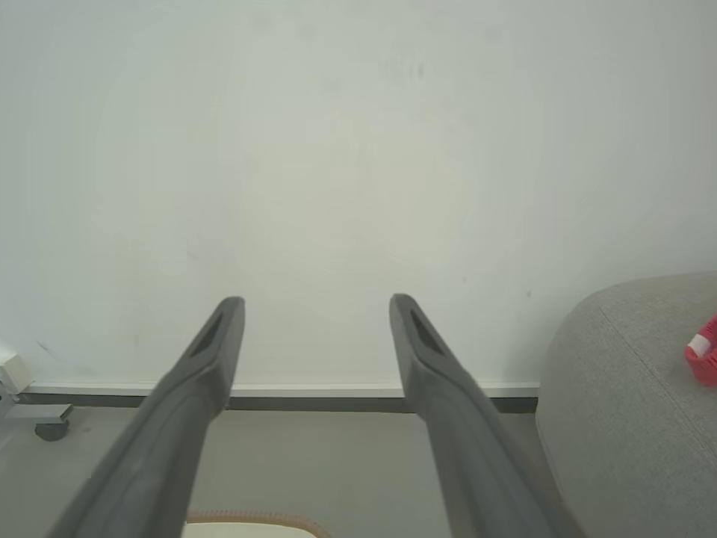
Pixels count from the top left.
Please identify which of point (619, 480) and point (517, 305) is nearest the camera. Answer: Point (619, 480).
Please identify which of point (69, 357) and point (98, 237) is nearest the camera. Answer: Point (98, 237).
Please identify which of point (376, 461) and point (647, 211) is nearest the camera. Answer: Point (647, 211).
What's the depth of point (0, 379) in this frame? Give it in centimeters. Answer: 70.0 centimetres.
